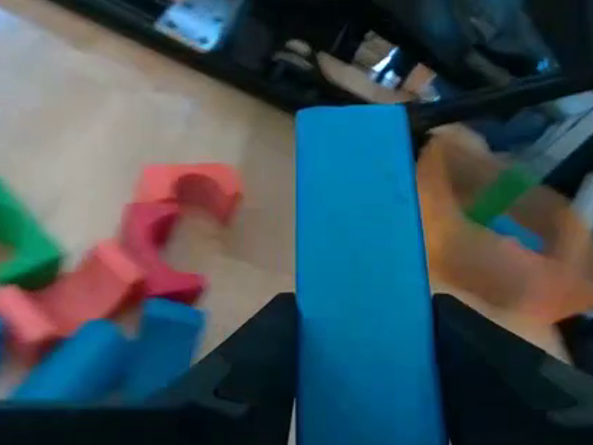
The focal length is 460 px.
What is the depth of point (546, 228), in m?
0.481
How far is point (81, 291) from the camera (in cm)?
22.4
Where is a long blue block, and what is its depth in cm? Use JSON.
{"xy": [371, 432], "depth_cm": 8.9}
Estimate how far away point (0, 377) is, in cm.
19.7
